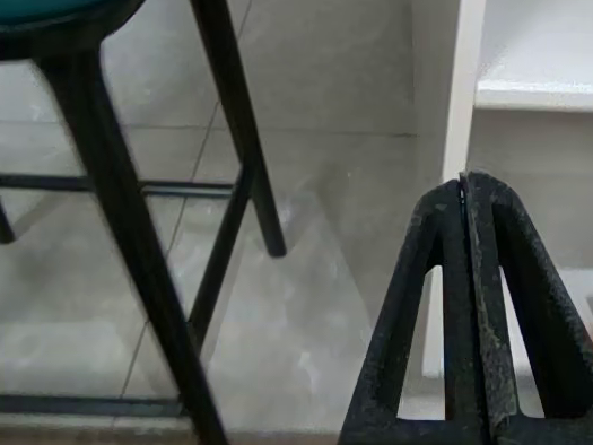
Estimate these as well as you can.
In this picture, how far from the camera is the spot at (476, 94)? 54.9 cm
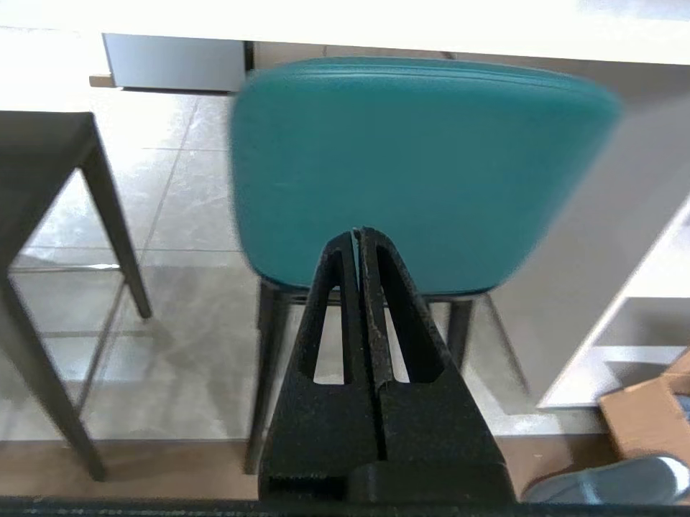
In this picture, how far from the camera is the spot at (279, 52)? 220.3 cm
